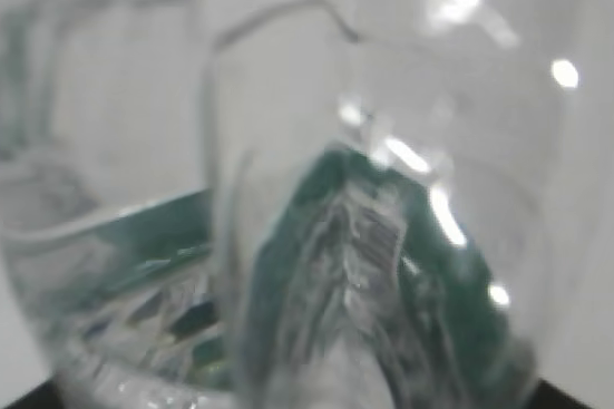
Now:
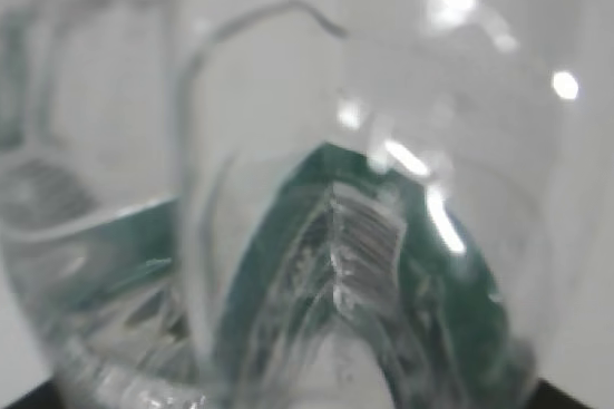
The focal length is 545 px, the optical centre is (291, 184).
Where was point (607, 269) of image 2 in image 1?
out of view
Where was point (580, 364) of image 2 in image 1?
[590, 358]
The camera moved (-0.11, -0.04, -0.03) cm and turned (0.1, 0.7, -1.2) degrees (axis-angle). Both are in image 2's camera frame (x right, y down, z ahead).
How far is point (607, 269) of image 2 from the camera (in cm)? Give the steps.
Match in image 1: out of view, so can't triangulate
Depth by eye: about 33.6 cm
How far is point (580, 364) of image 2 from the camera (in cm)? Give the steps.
Match in image 1: (590, 358)
Lens distortion: small
Without the rotation = (590, 358) rotated by (-0.1, -0.7, 1.2) degrees = (578, 364)
Disparity in x = 578 - 580 = -2 px, too small to triangulate
Depth by eye: about 32.9 cm
